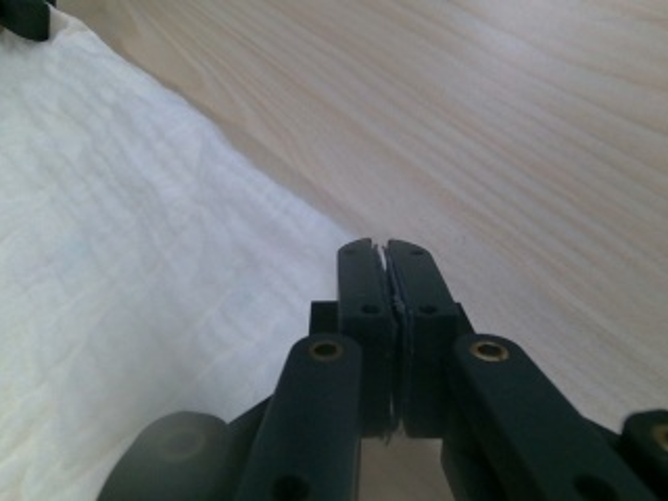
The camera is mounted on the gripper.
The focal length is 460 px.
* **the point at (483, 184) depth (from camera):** 153 mm
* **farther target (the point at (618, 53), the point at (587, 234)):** the point at (618, 53)
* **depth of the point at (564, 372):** 117 mm
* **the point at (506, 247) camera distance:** 139 mm
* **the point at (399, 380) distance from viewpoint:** 79 mm
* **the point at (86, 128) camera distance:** 215 mm
